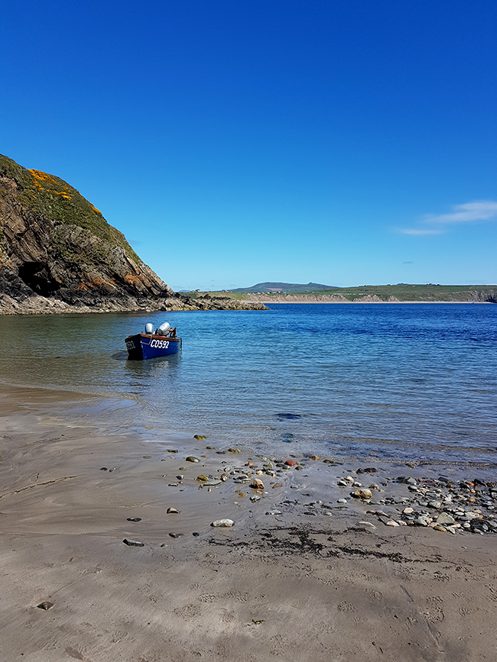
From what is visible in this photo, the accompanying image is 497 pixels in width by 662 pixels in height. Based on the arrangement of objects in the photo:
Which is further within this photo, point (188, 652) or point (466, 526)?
point (466, 526)

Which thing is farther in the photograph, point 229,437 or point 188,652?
point 229,437

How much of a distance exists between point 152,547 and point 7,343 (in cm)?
2803

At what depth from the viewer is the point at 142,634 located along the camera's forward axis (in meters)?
3.36

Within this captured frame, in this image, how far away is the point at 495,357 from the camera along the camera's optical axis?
26.5 metres

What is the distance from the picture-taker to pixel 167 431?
34.1 feet

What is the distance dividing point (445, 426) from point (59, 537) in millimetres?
9518

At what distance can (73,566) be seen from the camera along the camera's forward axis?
430cm

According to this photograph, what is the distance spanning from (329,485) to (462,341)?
36556mm

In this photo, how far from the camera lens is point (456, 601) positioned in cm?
388

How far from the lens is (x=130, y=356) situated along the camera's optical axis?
24.8m

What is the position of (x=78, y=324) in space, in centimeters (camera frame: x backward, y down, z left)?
(-4697, -67, 1868)

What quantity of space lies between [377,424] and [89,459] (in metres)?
7.23

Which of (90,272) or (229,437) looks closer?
(229,437)

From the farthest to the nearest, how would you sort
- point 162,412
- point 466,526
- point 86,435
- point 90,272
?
point 90,272, point 162,412, point 86,435, point 466,526

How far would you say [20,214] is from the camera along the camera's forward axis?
229 ft

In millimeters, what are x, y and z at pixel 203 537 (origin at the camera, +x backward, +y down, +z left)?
(-5125, 2473, 545)

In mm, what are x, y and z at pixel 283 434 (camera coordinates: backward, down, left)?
(-10320, 2490, -839)

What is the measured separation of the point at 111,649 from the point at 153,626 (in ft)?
1.16

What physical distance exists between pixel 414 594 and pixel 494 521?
91.5 inches

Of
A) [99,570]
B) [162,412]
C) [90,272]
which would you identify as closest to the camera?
[99,570]

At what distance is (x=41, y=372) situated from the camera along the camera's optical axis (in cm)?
1870

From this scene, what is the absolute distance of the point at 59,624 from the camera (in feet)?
11.3
